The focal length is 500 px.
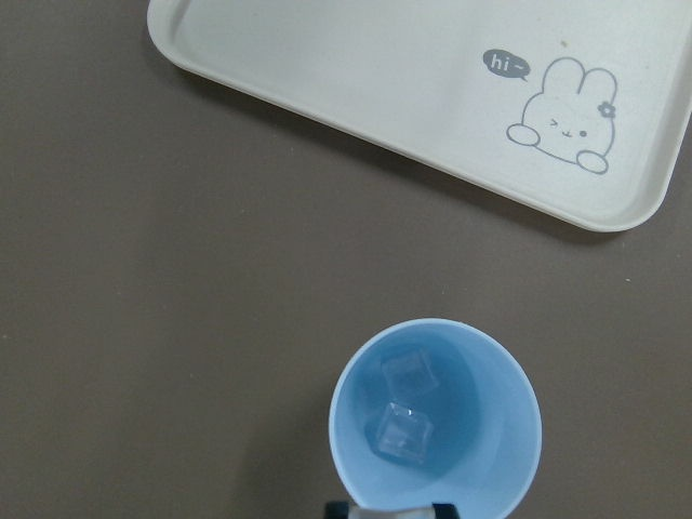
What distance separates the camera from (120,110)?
0.289 meters

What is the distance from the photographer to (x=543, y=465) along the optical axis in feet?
0.839

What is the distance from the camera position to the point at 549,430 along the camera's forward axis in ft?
0.849

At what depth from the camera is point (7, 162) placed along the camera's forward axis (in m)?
0.284

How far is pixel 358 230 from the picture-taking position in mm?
277

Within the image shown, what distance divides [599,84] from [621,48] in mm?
28

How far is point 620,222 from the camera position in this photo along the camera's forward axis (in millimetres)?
271

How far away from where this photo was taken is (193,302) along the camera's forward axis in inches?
10.63

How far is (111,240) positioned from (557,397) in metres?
0.254

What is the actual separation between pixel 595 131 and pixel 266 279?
20.5 centimetres

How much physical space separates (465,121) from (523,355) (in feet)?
0.440

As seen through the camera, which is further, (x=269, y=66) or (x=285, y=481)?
(x=269, y=66)

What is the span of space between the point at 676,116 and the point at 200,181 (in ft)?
0.898

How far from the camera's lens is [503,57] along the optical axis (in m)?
0.294

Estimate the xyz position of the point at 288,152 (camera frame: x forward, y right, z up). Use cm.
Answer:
(28.5, -3.4, 6.0)

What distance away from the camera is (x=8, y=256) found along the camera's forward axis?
27.4 centimetres

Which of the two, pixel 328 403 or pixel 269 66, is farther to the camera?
pixel 269 66

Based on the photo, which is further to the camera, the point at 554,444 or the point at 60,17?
the point at 60,17

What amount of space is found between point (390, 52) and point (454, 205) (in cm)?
10.0

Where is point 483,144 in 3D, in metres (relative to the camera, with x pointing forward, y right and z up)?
(0.284, 0.078, 0.065)

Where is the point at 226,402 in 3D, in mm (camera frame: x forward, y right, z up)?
(261, -63, -76)
